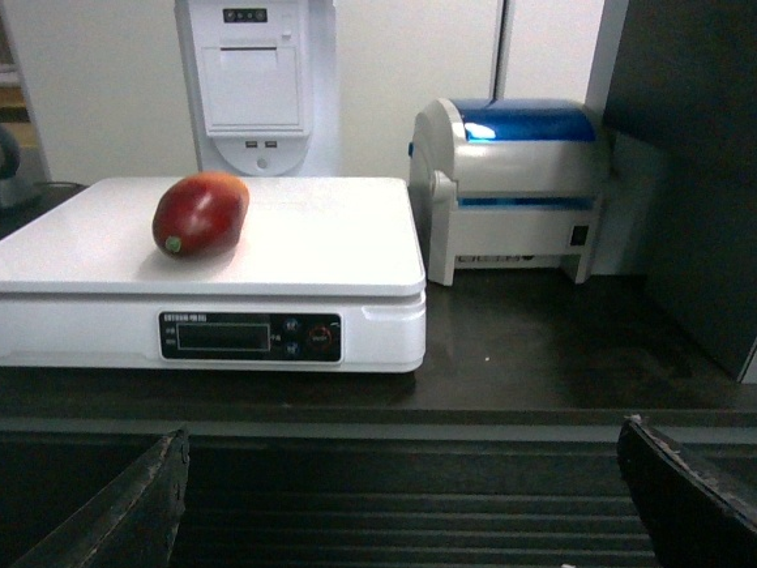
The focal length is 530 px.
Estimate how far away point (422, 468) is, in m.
0.414
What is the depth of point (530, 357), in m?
0.449
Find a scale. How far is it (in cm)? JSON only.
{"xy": [197, 320], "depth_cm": 37.8}
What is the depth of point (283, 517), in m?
0.442
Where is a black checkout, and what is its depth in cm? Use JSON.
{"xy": [508, 378], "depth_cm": 42.2}
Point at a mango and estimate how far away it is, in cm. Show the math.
Location: (197, 214)
Edges: (154, 214), (246, 214)
Size in the image = 246 − 154 = 92 px
True size ≈ 6.6 cm
Depth = focal length × true size / size in the image = 530 × 6.6 / 92 = 38.0 cm
